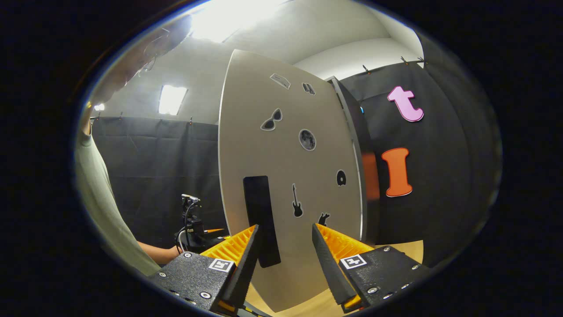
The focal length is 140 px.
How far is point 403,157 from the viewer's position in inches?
9.51

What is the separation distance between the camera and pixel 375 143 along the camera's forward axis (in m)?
0.297

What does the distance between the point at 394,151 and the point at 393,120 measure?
0.287ft

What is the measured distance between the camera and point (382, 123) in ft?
0.917

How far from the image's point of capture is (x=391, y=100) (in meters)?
0.250

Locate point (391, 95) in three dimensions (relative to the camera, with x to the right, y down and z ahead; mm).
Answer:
(284, -196, 247)

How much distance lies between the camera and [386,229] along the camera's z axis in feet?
0.844

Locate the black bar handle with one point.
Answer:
[261,220]

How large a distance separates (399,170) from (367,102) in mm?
219

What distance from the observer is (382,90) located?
264mm

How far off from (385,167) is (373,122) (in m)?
0.134

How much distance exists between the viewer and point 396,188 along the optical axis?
0.831ft

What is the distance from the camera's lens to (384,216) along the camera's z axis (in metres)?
0.270

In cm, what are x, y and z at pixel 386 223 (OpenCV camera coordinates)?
(27.1, 18.1, 26.2)
